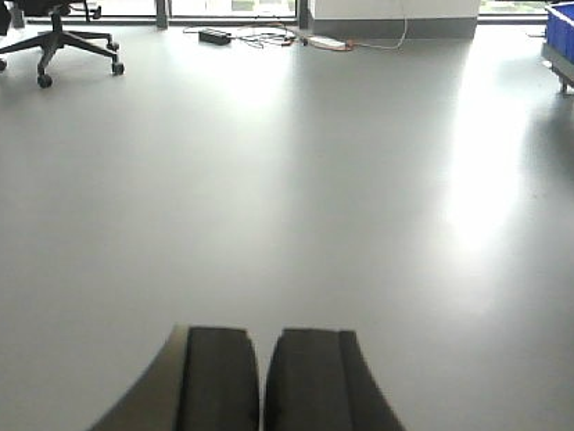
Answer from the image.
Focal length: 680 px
Say which is more distant from the camera: the point at x=309, y=244 or the point at x=401, y=392. The point at x=309, y=244.
Depth of the point at x=104, y=150 from the viewer? I need it in centimetres. Don't use digits. Two hundred fifty-one centimetres.
Roughly how far is the point at x=118, y=356 from the point at x=309, y=244 in the actual scene? I need it in centimetres. Don't use digits. Sixty-eight centimetres.
How far away from the viewer does the point at x=377, y=10 sit? I need it in centimetres. Don't use digits. Three hundred eighty-two centimetres.
